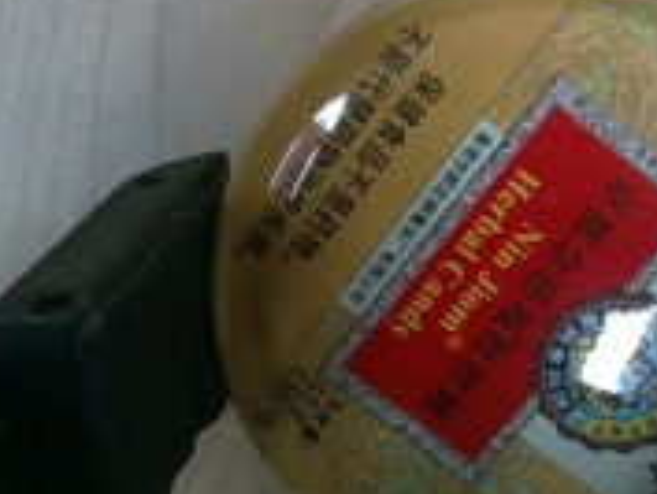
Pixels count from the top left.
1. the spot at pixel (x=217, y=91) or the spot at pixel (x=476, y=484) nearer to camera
Closer: the spot at pixel (x=476, y=484)
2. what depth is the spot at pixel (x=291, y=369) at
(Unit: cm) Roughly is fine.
8 cm, roughly.
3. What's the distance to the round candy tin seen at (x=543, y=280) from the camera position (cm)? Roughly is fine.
Somewhere near 7 cm.
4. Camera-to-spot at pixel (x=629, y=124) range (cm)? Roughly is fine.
The camera is 7 cm from the spot at pixel (x=629, y=124).
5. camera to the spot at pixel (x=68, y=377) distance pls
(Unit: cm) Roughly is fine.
Looks like 7 cm.
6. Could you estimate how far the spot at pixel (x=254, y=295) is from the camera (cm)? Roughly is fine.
Its depth is about 8 cm.
